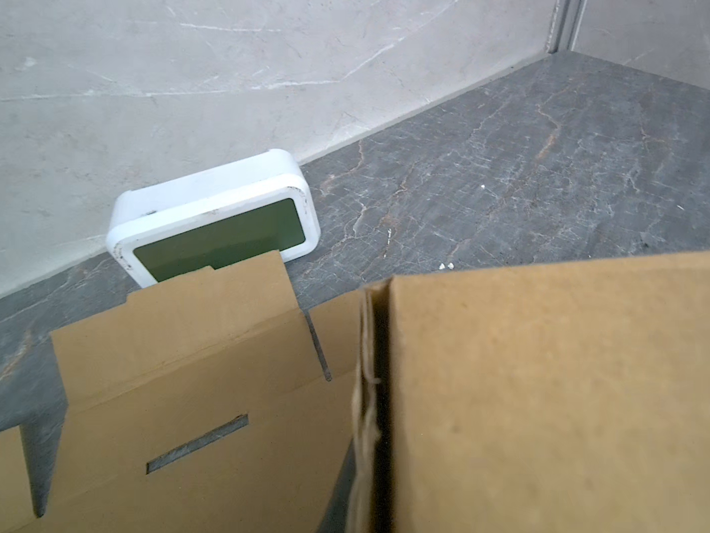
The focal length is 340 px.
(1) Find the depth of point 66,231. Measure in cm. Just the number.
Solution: 34.8
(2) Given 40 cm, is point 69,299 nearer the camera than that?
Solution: Yes.
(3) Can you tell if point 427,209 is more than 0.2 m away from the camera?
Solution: Yes.
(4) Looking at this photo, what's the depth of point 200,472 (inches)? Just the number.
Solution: 8.2
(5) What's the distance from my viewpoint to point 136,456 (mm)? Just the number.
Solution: 219
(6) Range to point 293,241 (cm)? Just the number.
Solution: 28.3
